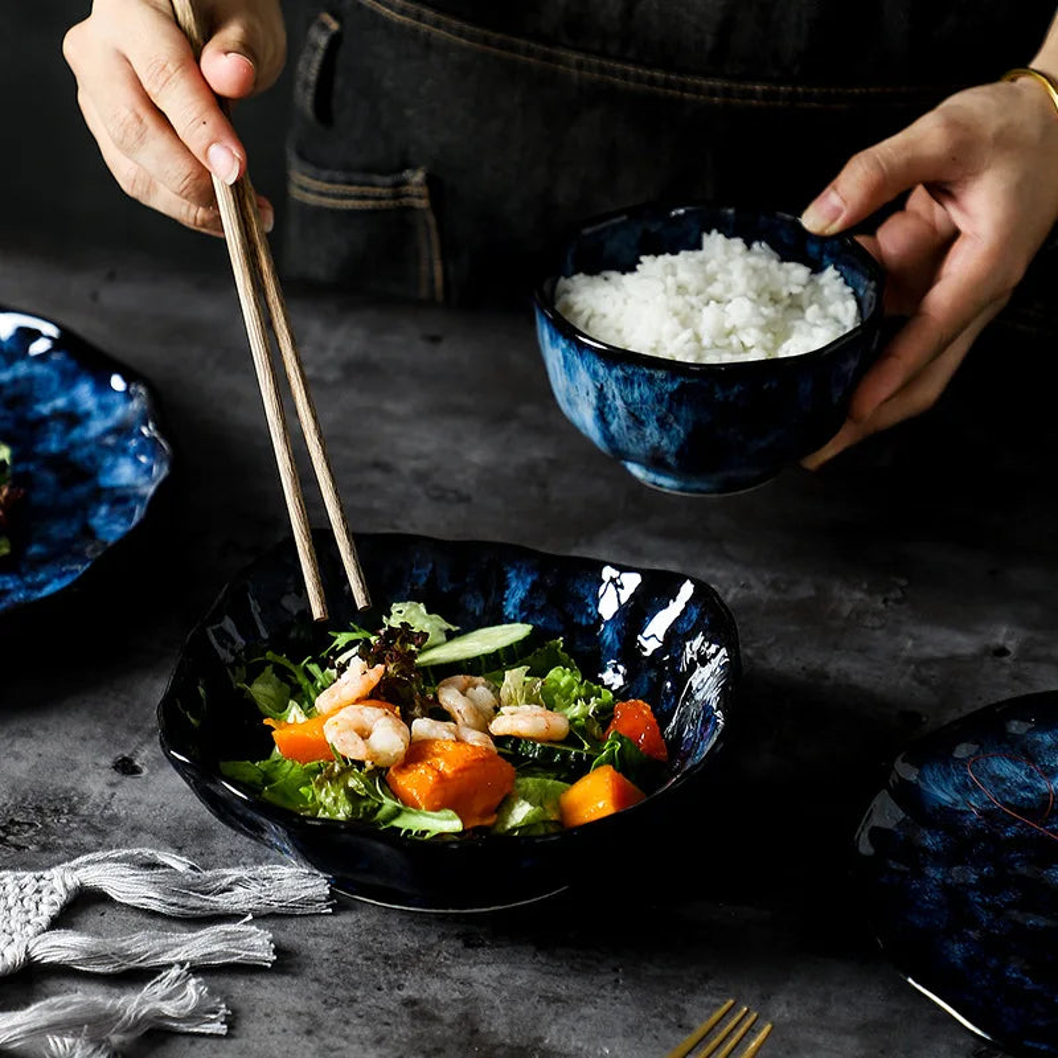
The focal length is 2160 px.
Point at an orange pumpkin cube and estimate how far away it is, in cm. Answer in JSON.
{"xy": [452, 779], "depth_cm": 70.5}
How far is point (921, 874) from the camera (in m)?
0.707
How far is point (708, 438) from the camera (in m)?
0.827
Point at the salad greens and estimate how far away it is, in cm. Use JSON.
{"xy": [415, 701], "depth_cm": 74.3}
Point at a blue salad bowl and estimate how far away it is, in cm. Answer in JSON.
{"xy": [471, 593], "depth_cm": 81.7}
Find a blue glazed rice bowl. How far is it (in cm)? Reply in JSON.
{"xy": [701, 396], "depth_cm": 81.2}
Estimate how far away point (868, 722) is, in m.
0.812
